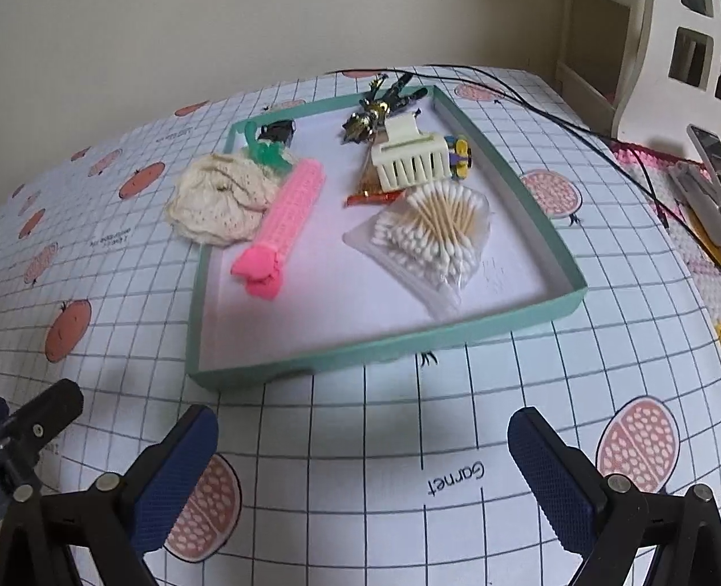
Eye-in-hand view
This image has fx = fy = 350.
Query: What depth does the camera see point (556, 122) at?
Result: around 32.9 centimetres
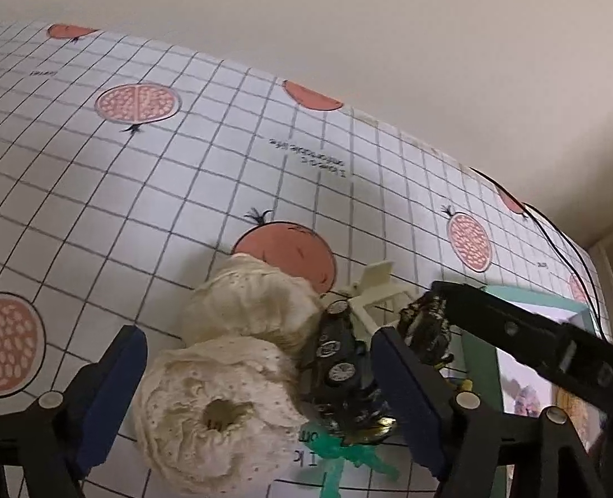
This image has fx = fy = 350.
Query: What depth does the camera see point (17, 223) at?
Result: around 15.1 centimetres
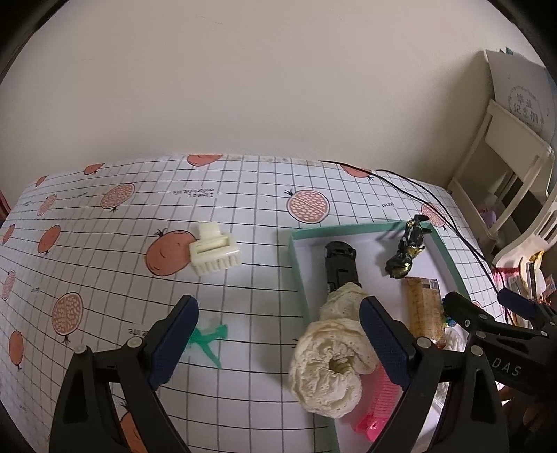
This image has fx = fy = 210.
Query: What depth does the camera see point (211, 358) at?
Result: around 17.2 centimetres
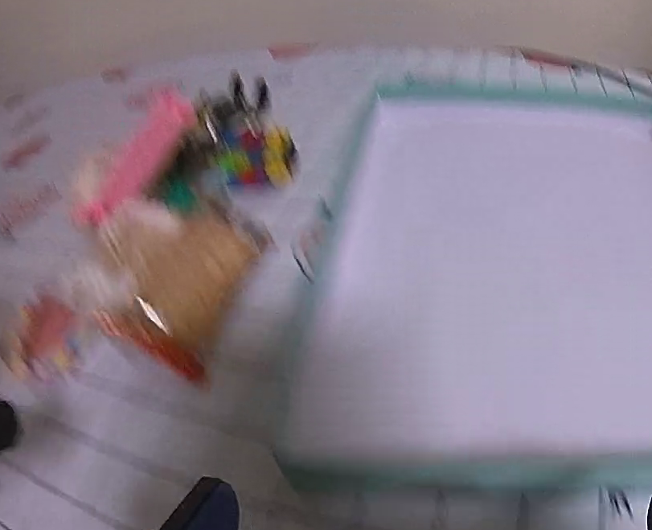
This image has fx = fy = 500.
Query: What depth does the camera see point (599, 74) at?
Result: around 42.0 centimetres
